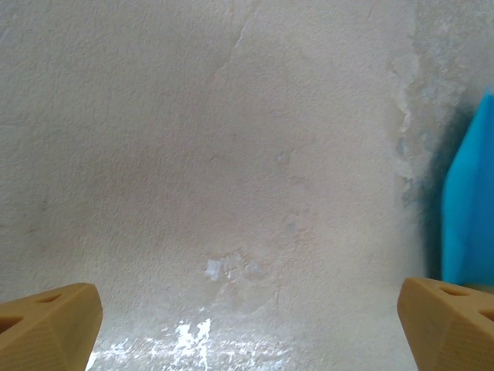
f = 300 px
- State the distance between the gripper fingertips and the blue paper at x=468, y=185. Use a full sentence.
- The straight-line distance between the gripper tips and the blue paper at x=468, y=185 is 17.6 cm.
